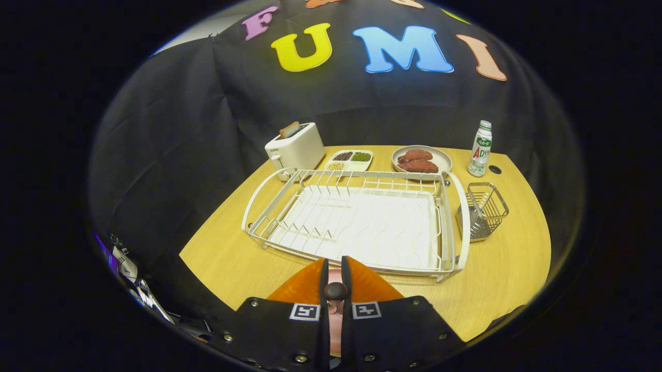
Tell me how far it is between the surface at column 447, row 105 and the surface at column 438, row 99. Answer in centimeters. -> Around 4.2 cm.
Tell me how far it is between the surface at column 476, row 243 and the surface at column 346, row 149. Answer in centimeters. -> Around 61.9 cm.
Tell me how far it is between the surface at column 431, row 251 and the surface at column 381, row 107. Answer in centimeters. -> Around 60.7 cm.
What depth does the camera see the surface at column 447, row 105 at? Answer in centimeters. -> Around 46.1 cm.
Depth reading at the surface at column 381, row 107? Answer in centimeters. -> Around 57.9 cm.
